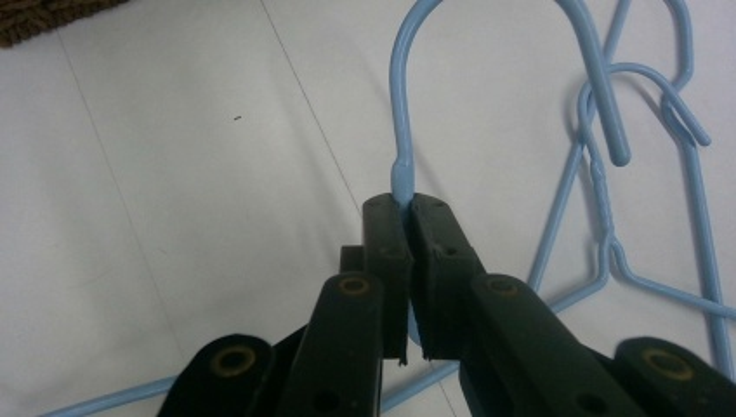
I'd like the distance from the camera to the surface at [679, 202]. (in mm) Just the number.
177

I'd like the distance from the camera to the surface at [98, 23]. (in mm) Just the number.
172

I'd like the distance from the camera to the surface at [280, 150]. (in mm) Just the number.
170

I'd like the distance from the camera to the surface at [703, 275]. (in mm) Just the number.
173

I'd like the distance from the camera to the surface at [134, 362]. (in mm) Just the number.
154

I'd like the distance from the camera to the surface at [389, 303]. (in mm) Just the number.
76

